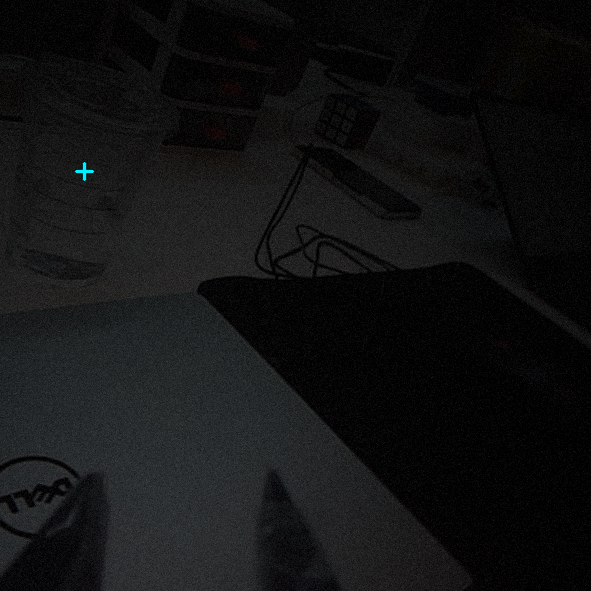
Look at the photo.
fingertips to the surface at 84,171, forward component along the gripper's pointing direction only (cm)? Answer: 30.3 cm
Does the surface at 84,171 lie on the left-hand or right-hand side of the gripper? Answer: Left
